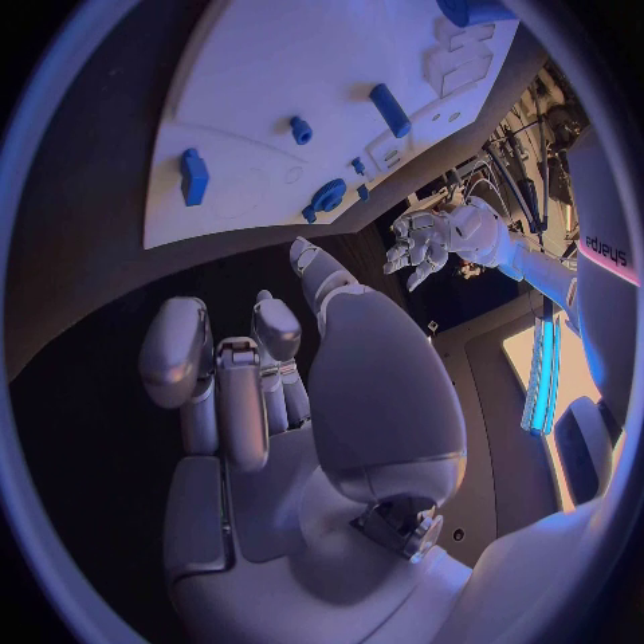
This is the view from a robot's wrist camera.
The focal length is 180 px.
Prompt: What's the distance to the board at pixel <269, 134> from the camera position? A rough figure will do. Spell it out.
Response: Ten centimetres

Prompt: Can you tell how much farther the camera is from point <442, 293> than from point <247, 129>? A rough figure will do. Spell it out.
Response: Two hundred thirty-four centimetres

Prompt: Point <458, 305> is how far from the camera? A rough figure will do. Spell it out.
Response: Two hundred thirty-three centimetres

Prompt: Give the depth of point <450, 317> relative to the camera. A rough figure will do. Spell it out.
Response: Two hundred forty-four centimetres

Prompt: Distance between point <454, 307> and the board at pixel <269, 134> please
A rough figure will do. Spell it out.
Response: Three hundred seventeen centimetres

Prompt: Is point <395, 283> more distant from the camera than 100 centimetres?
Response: Yep

